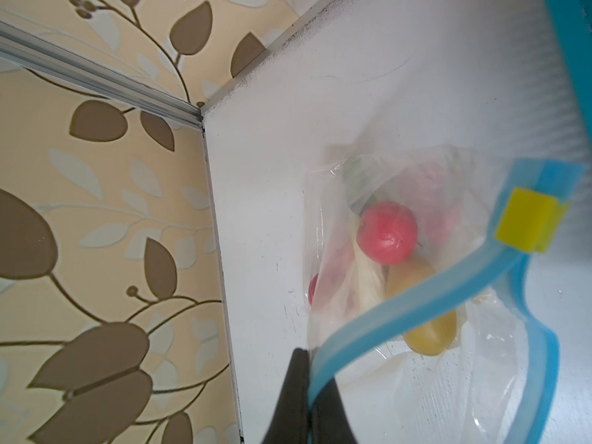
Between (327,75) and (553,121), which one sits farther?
(327,75)

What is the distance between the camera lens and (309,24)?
390 millimetres

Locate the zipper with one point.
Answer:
(416, 303)

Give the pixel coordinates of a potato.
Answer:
(431, 334)

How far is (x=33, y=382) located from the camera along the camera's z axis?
1.082 feet

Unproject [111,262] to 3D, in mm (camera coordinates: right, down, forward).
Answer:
(-297, 62, 420)

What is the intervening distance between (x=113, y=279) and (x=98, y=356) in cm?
10.5

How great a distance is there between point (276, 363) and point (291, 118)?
1.243ft

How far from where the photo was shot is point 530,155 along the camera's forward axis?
0.22 meters

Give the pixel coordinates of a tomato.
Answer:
(385, 232)

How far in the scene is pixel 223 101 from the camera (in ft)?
1.69

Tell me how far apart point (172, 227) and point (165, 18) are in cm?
33.2

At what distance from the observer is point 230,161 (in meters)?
0.49

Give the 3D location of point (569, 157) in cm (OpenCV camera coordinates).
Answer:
(24.6, -5.5, 20.7)

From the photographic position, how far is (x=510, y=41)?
23.5 cm

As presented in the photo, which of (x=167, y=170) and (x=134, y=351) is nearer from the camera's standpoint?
(x=134, y=351)

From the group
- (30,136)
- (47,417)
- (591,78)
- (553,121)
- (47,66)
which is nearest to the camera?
(591,78)

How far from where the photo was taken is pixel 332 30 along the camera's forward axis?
364 mm

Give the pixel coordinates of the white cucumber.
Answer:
(369,276)

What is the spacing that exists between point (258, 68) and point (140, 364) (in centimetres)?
51.6

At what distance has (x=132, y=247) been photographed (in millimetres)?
449
